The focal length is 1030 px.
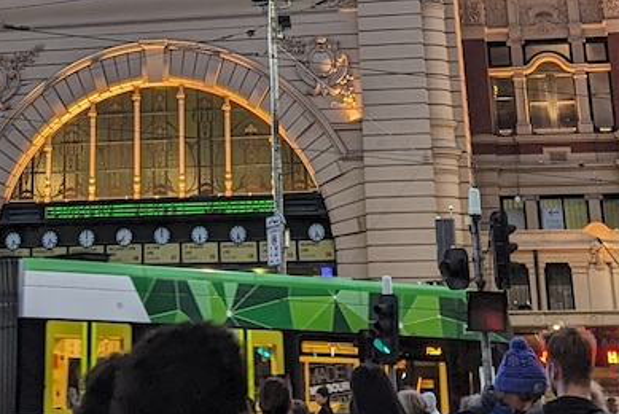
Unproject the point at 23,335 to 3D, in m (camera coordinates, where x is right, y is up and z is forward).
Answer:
(-5.08, -2.29, 17.90)

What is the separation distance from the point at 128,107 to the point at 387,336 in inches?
739

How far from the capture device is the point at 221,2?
3149 cm

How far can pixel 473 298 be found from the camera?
48.6ft

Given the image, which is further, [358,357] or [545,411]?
[358,357]

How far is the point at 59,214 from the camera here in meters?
31.0

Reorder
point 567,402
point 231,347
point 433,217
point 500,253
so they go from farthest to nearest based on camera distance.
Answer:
point 433,217, point 500,253, point 567,402, point 231,347

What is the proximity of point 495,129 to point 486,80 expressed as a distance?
1.65 metres

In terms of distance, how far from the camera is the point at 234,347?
2832mm

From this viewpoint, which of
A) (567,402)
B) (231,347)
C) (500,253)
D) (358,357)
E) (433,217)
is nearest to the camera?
(231,347)

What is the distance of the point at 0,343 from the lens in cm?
1771

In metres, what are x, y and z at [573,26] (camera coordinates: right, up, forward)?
(8.52, 5.92, 35.05)

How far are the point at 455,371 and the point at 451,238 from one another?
5.40 metres

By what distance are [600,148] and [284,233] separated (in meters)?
14.4

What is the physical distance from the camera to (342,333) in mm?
20803

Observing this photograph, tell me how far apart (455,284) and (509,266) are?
2343mm

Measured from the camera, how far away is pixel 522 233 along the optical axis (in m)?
31.9

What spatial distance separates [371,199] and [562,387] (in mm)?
24033

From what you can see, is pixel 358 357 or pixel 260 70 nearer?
pixel 358 357

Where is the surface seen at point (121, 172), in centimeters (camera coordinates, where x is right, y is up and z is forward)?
(-588, 107, 3187)

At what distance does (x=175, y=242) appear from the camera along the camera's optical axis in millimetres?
30808

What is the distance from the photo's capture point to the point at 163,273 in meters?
19.6

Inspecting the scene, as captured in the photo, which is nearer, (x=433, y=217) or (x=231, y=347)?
(x=231, y=347)
